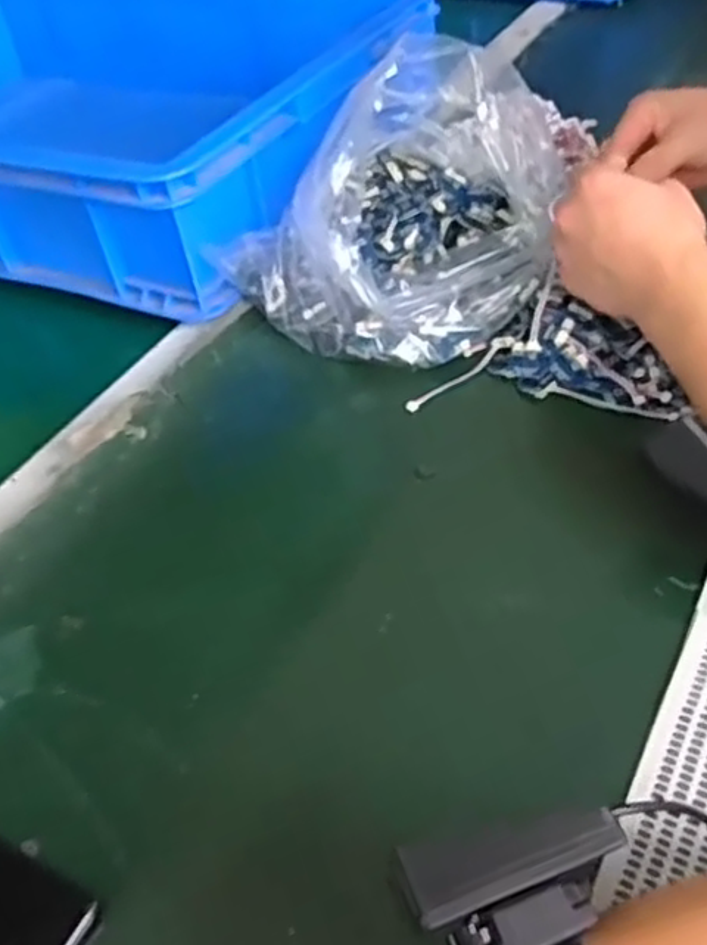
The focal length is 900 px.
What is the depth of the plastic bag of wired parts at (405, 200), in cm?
62.9
